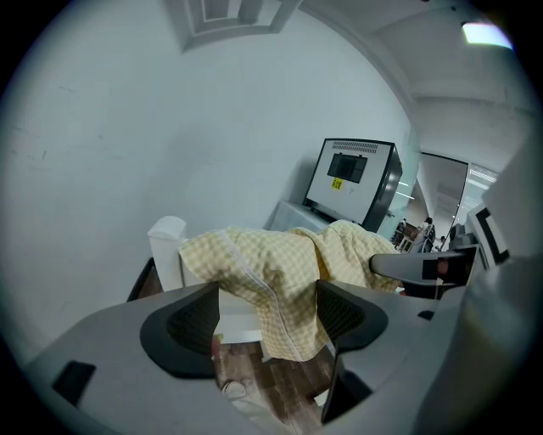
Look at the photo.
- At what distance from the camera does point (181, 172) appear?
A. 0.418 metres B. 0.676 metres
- B. 0.676 metres
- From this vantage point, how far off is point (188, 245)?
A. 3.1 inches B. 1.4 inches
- A. 3.1 inches
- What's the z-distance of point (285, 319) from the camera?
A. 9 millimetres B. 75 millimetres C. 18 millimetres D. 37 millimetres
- B. 75 millimetres
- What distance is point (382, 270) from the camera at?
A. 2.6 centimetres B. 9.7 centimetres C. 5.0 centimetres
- B. 9.7 centimetres
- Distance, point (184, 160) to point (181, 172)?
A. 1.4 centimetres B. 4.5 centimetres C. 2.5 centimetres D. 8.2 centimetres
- D. 8.2 centimetres
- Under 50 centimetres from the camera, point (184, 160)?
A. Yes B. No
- B. No
